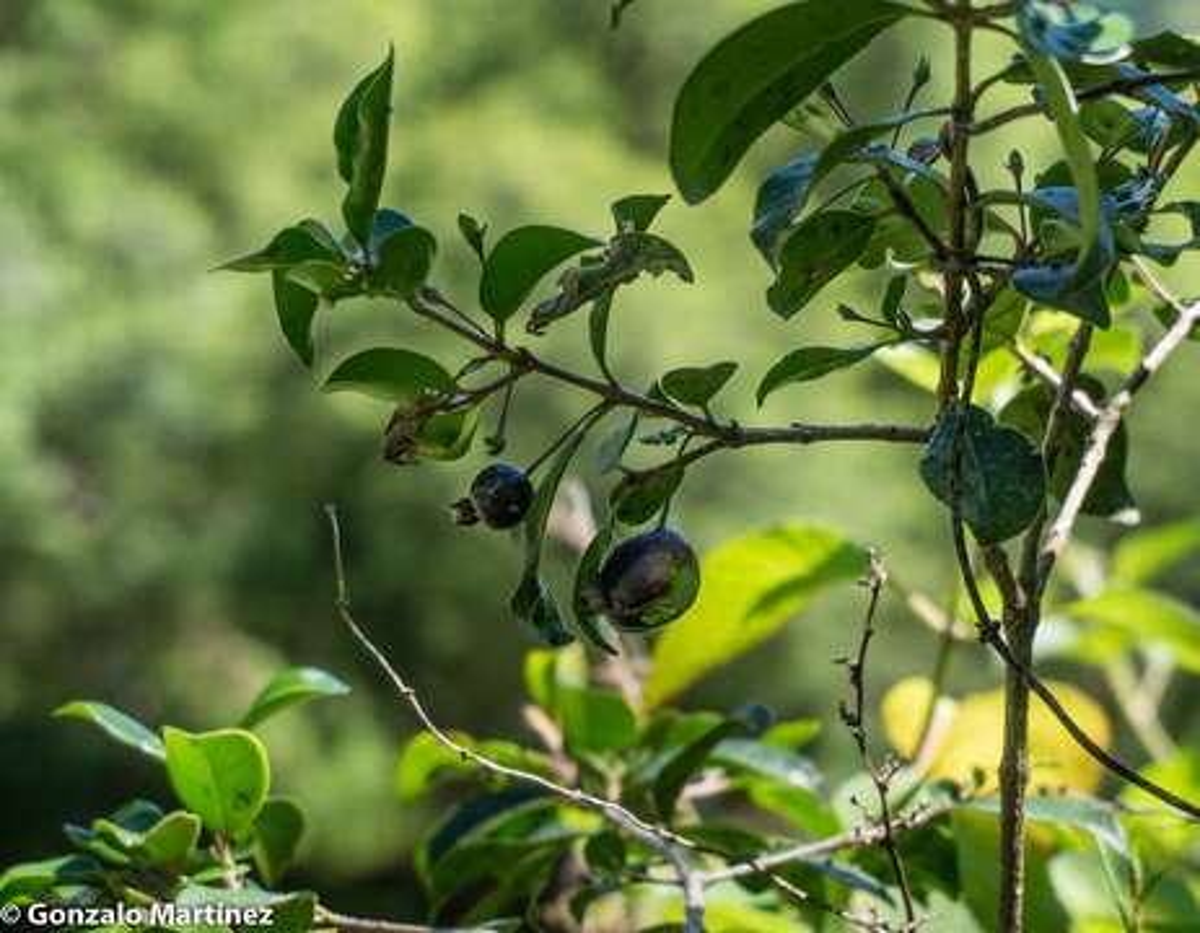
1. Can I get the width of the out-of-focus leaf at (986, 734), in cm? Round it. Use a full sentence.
The span of the out-of-focus leaf at (986, 734) from edge to edge is 2 cm.
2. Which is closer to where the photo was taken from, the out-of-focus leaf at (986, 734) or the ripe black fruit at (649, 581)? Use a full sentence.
Looking at the out-of-focus leaf at (986, 734) and the ripe black fruit at (649, 581), what sits nearer the lens is the ripe black fruit.
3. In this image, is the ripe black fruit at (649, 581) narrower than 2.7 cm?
yes
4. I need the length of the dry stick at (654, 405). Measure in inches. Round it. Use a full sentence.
Physically, the dry stick at (654, 405) is about 3 in in length.
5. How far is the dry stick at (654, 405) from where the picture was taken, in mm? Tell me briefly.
The dry stick at (654, 405) sits 407 mm from the camera.
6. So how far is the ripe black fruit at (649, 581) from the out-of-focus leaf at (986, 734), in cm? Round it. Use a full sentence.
The vector from the ripe black fruit at (649, 581) to the out-of-focus leaf at (986, 734) has a length of 26 cm.
